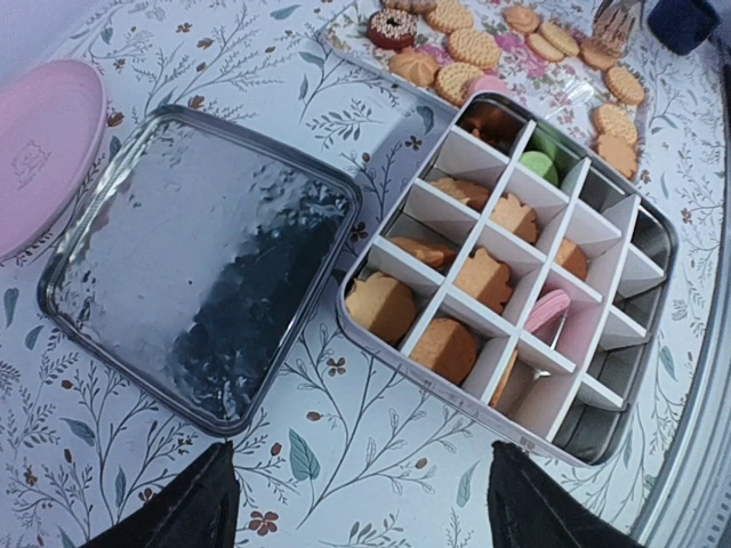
**what is distance of point (358, 72) to the camera**
29.2 centimeters

**How far off is point (481, 23) from whoever took this picture?**
32.1 centimeters

**camera to point (264, 190) distance pls**
25.3 centimeters

**Depth to point (268, 297), please.**
23.3 centimeters

